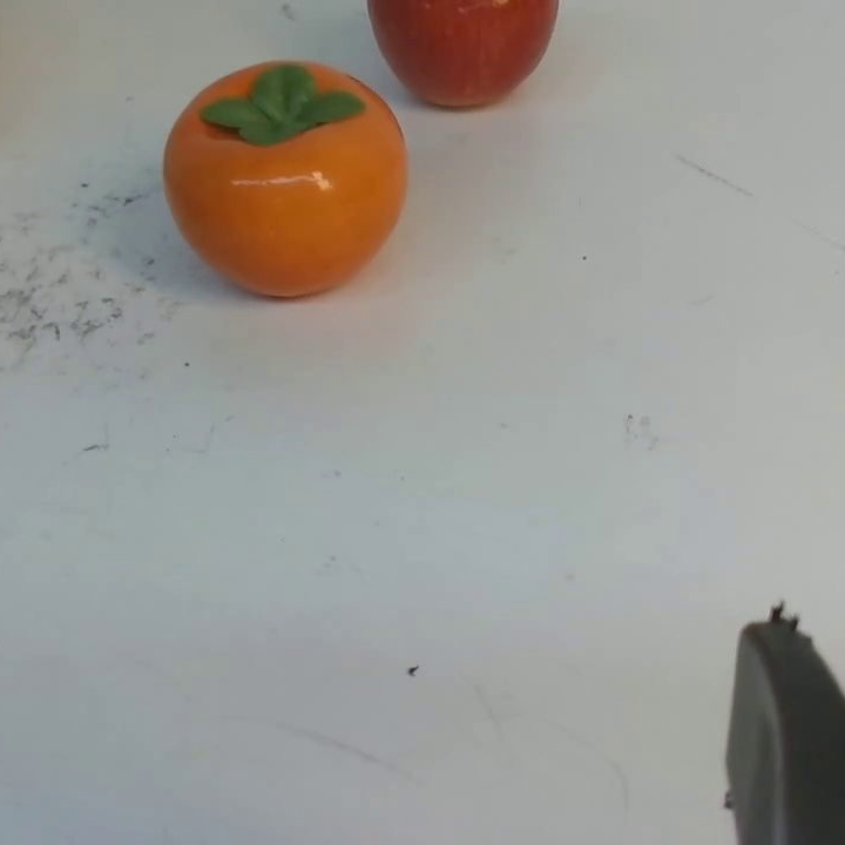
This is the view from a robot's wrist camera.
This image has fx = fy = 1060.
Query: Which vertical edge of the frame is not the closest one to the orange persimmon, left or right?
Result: right
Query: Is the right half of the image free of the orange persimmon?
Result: yes
